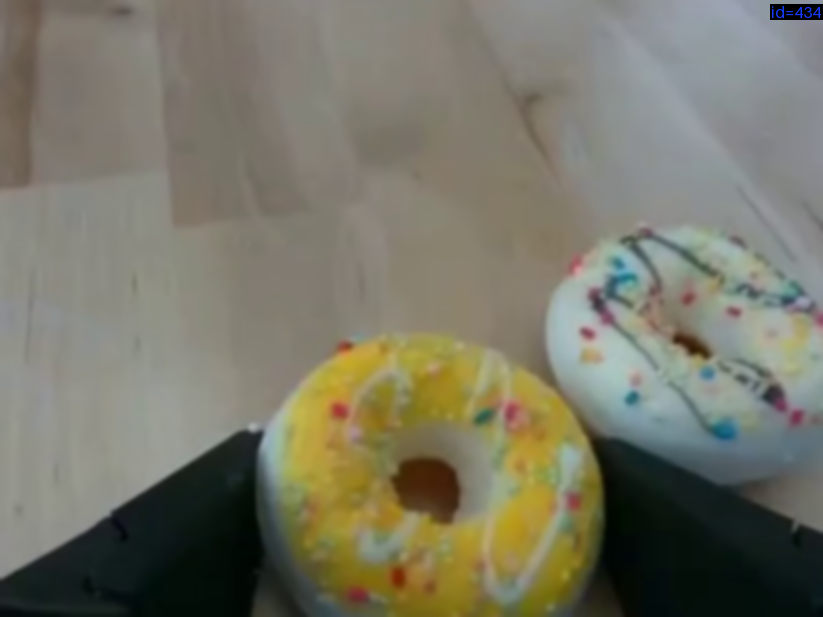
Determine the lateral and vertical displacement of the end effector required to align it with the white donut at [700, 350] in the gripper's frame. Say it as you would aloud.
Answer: four centimetres right, two centimetres up
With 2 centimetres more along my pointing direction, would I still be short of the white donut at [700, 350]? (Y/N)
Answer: N
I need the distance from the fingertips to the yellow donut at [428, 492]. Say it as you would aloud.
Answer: one centimetre
